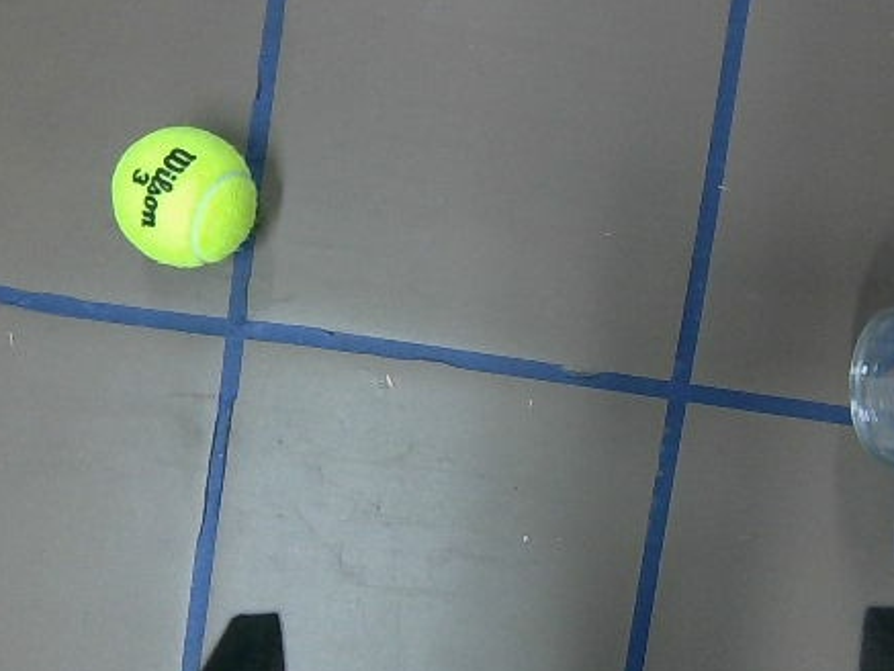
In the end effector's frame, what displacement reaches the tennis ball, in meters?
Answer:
Left by 0.164 m / up by 0.072 m / forward by 0.295 m.
